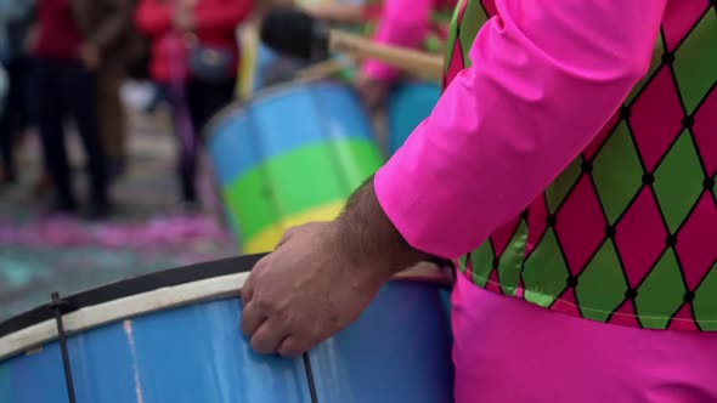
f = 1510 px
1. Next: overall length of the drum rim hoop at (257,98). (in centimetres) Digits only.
42.4
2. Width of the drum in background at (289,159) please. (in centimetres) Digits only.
48.6
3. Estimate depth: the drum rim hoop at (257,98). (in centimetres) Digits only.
428.9
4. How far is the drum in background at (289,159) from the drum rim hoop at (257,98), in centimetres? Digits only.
22.0
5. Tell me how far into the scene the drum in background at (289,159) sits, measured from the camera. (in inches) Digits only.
165.3
